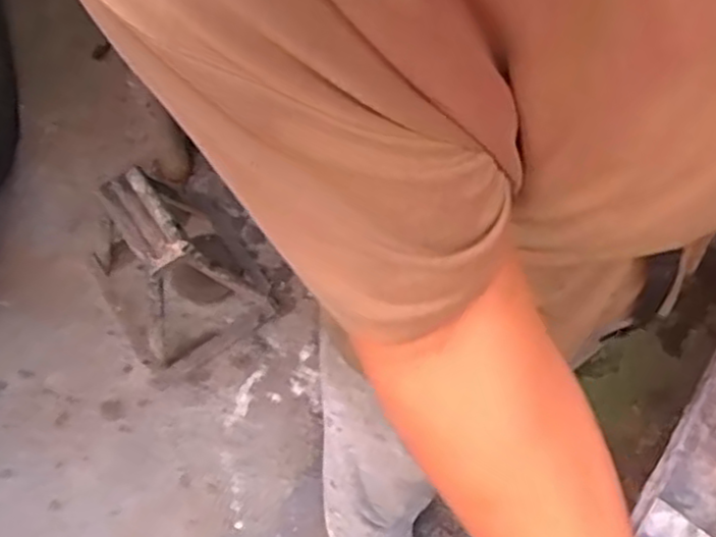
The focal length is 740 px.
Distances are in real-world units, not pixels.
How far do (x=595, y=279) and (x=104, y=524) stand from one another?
101.9cm

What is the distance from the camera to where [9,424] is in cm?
131.1

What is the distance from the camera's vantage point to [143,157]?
1587mm

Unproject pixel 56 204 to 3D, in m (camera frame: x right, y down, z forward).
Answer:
(-0.655, -0.137, 1.589)

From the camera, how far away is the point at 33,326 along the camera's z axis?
140.9 centimetres

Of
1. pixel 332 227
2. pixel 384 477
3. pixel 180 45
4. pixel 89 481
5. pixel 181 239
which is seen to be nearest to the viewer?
pixel 180 45

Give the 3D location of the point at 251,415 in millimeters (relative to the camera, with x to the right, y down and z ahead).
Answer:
(-200, 273, 1346)

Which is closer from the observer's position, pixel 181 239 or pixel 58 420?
pixel 181 239

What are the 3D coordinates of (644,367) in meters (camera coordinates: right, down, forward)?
(0.537, 0.189, 1.400)

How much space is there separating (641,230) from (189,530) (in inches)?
41.06

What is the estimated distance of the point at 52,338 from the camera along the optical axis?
1406 mm

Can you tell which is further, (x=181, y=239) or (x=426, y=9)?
(x=181, y=239)

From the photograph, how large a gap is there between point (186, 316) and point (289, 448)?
335 mm

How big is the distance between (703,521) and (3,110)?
1465 mm

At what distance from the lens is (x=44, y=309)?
1.424 metres

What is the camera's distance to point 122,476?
1.290 meters

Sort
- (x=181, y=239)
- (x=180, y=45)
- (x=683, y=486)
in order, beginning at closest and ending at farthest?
1. (x=180, y=45)
2. (x=683, y=486)
3. (x=181, y=239)

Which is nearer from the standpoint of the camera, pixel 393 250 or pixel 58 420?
pixel 393 250

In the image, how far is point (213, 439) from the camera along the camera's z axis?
133.2 centimetres

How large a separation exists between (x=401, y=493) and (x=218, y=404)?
68.1 centimetres

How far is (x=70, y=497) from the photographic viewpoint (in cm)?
126.0

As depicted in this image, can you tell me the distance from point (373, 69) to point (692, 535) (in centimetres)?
54.5

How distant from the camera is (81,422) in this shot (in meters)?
1.322
